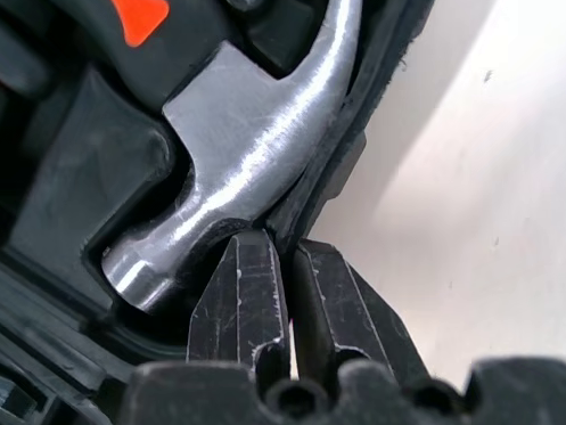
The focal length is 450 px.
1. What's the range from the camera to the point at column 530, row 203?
About 4.9in
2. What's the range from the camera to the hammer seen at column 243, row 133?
About 3.9in
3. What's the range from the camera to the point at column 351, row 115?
About 3.9in
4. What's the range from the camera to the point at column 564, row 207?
About 4.9in
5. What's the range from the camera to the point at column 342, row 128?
About 4.0in
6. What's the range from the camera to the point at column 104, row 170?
About 4.4in
